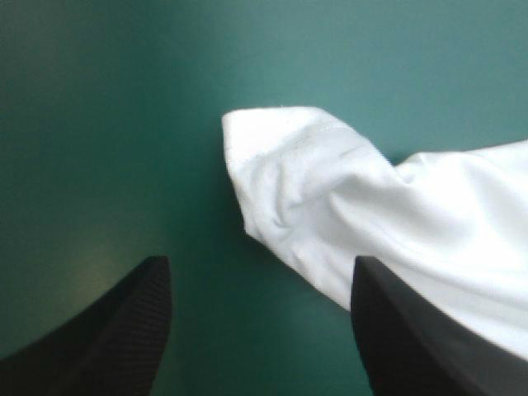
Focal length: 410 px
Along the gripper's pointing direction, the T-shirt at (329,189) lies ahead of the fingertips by 6.2 cm.
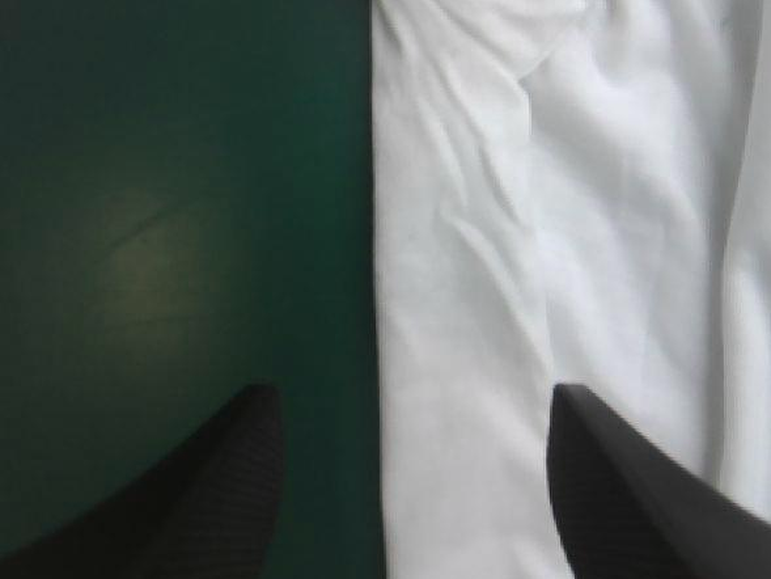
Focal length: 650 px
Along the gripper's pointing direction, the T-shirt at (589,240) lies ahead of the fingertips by 7.1 cm.
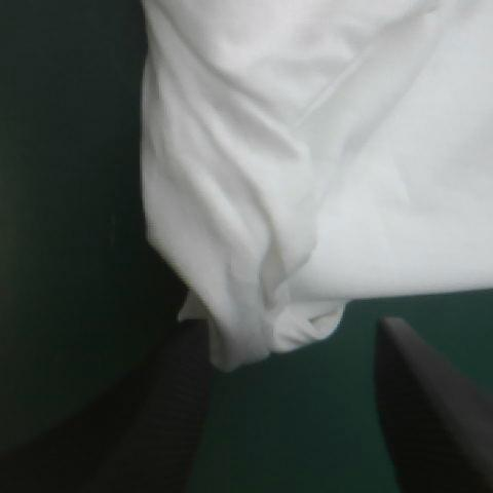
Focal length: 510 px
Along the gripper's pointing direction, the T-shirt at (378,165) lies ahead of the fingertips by 5.0 cm.
